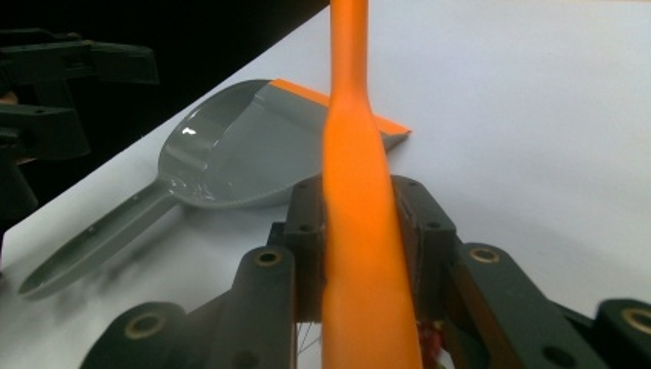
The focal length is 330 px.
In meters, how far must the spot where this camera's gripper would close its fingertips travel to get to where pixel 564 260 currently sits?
0.11

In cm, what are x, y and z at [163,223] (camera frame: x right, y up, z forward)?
(-12.6, -3.1, 25.9)

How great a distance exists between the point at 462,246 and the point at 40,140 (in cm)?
17.1

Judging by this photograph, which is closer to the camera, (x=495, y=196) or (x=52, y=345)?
(x=495, y=196)

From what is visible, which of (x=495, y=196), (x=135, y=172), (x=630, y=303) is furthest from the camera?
(x=135, y=172)

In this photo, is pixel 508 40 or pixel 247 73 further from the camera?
pixel 247 73

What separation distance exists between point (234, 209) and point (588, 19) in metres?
0.30

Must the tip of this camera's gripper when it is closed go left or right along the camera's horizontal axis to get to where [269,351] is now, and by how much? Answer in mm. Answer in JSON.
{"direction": "left", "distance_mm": 17}

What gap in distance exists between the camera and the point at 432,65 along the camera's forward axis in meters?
0.28

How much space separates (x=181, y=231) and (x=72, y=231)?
128mm

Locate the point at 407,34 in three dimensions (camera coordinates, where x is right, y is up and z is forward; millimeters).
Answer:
(82, 147, 328)

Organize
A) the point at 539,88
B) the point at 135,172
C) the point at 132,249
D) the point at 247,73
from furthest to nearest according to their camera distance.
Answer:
1. the point at 247,73
2. the point at 135,172
3. the point at 132,249
4. the point at 539,88

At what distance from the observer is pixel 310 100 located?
11.48 inches

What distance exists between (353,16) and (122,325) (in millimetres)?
94

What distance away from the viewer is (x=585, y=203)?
16.2 centimetres

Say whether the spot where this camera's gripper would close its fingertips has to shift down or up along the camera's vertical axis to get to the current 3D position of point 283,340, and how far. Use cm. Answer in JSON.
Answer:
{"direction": "down", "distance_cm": 1.6}

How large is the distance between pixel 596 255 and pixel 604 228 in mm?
16

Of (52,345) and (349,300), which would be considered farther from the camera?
(52,345)

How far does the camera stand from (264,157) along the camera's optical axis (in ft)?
0.89

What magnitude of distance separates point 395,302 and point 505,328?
0.03 m

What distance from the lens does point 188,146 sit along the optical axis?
0.906 ft

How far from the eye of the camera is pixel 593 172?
0.561 feet

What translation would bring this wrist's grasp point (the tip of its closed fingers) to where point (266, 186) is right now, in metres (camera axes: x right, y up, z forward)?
(-0.052, 0.004, 0.135)

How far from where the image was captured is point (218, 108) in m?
0.31

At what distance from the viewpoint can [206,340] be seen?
0.197 feet

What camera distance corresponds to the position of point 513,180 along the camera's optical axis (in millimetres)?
183

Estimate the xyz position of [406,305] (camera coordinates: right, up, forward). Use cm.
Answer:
(1.8, -2.6, 7.2)
